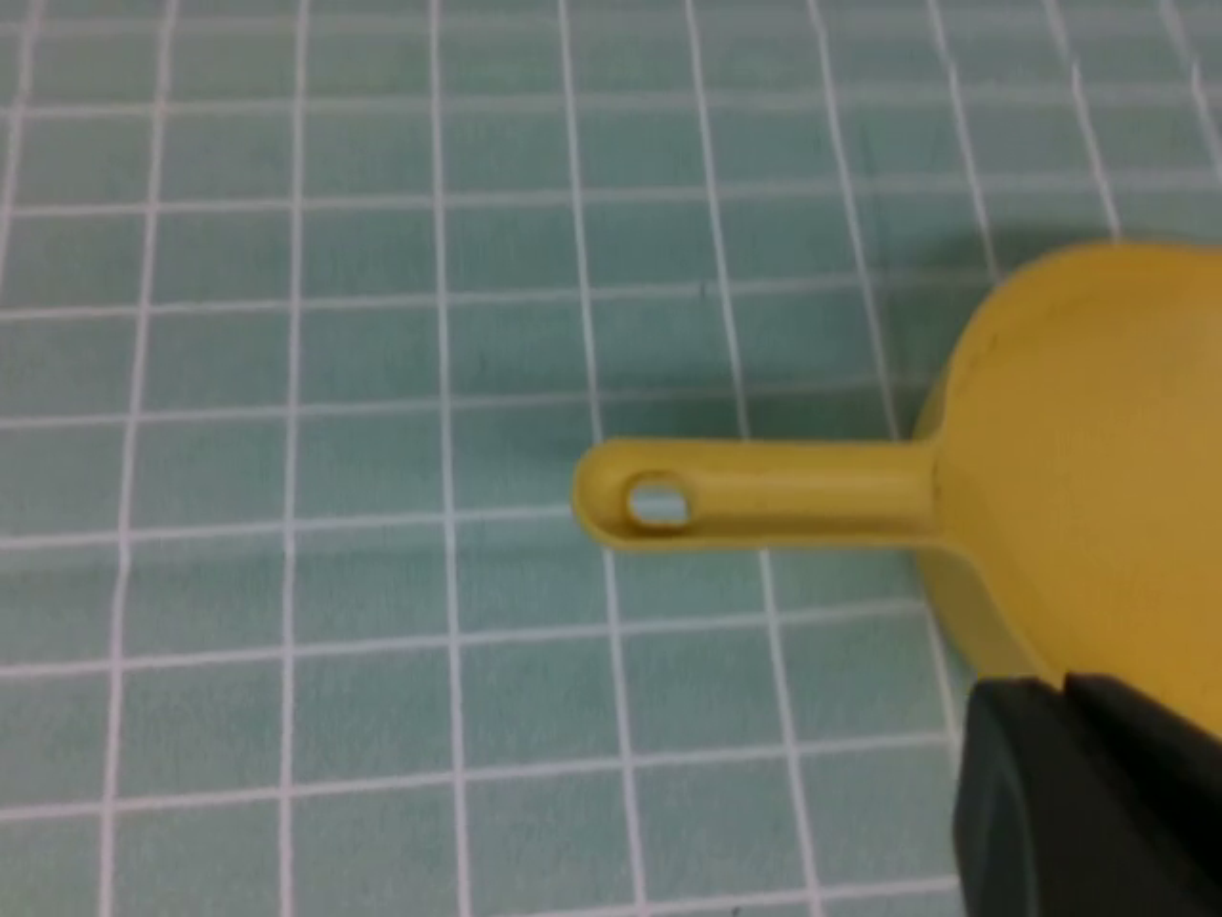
Input: What width must the gripper clear to close on the handle in metres?
Output: I'd put it at 0.028m.
